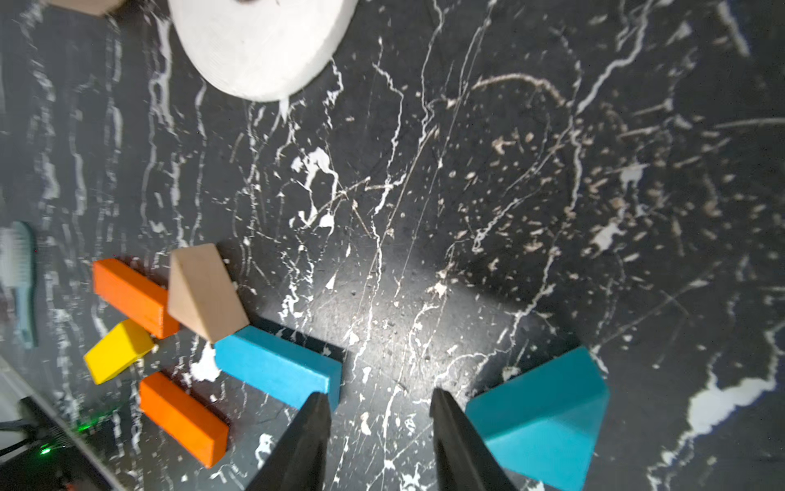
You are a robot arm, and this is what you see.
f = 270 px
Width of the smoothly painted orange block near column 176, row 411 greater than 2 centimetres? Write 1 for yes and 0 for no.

1

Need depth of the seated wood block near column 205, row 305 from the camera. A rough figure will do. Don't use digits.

seventeen centimetres

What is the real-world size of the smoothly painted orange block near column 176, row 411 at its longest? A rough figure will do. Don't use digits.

nine centimetres

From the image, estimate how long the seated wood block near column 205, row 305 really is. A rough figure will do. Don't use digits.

six centimetres

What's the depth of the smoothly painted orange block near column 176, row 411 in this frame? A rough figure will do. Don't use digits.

twenty-two centimetres

